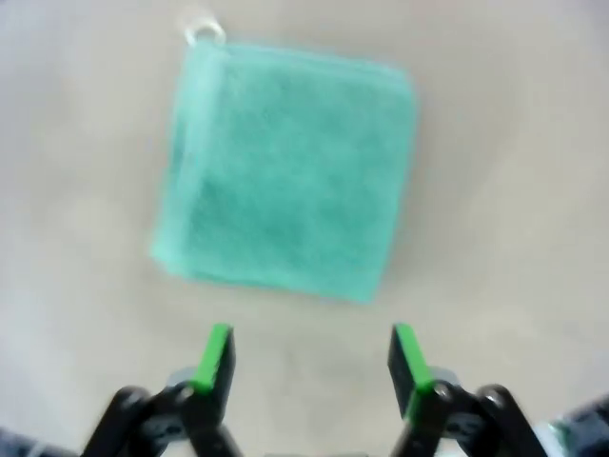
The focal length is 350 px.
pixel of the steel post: Not in frame
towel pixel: (x=286, y=171)
